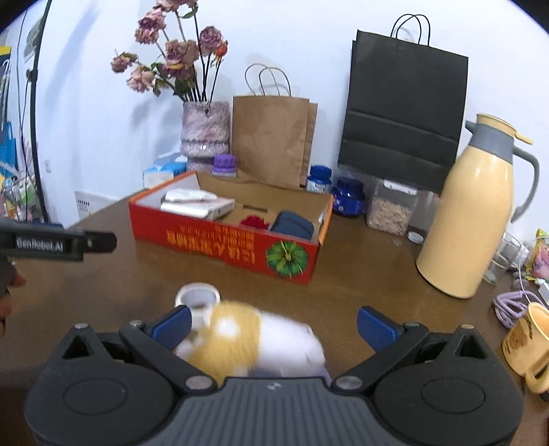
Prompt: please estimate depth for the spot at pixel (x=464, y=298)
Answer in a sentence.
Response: The distance between the lens and the spot at pixel (x=464, y=298) is 0.359 meters.

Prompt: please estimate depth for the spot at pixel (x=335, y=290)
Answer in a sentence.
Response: The distance between the lens and the spot at pixel (x=335, y=290) is 0.359 meters.

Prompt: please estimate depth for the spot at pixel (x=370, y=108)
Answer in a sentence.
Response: The distance between the lens and the spot at pixel (x=370, y=108) is 0.441 meters.

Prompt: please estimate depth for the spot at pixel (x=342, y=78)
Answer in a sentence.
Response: The distance between the lens and the spot at pixel (x=342, y=78) is 0.511 meters.

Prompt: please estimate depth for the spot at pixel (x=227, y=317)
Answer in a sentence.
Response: The distance between the lens and the spot at pixel (x=227, y=317) is 0.217 meters.

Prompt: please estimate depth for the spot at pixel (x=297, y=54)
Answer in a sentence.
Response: The distance between the lens and the spot at pixel (x=297, y=54) is 0.512 meters.

